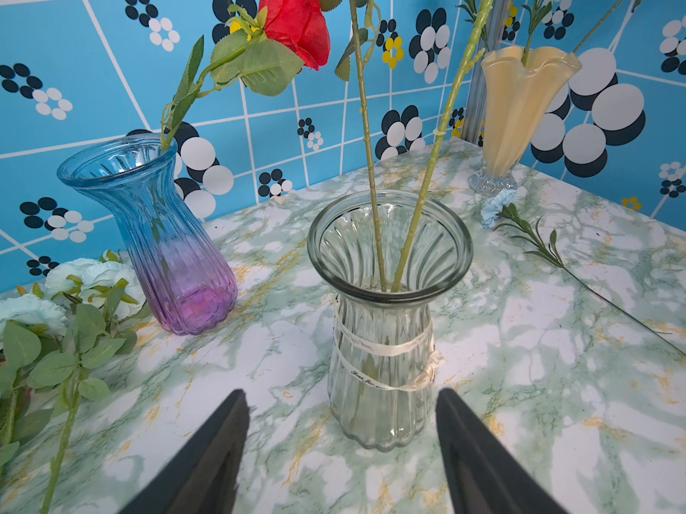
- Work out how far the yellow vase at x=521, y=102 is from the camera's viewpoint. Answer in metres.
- about 0.458m
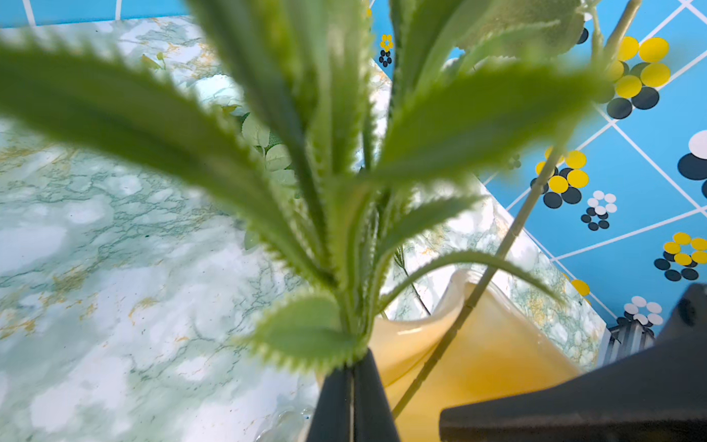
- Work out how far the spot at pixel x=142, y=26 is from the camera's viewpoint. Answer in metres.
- about 0.423m
